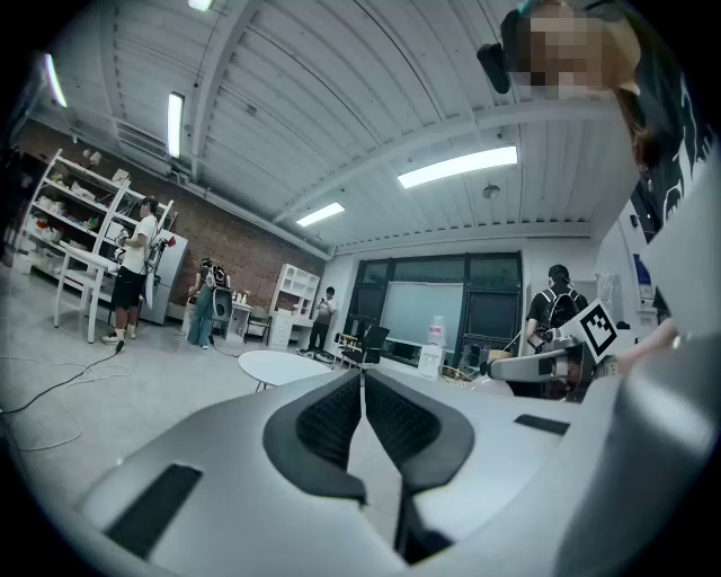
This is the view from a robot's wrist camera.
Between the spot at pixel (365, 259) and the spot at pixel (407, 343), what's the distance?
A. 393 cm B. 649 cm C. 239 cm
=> C.
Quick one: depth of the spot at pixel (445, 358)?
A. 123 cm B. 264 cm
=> B.
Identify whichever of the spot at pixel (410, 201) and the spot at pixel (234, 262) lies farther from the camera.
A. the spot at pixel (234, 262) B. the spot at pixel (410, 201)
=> A.
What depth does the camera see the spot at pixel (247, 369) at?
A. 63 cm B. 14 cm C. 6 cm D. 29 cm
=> A.
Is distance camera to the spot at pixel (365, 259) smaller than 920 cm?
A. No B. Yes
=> B.
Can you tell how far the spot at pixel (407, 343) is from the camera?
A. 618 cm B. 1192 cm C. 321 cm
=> C.
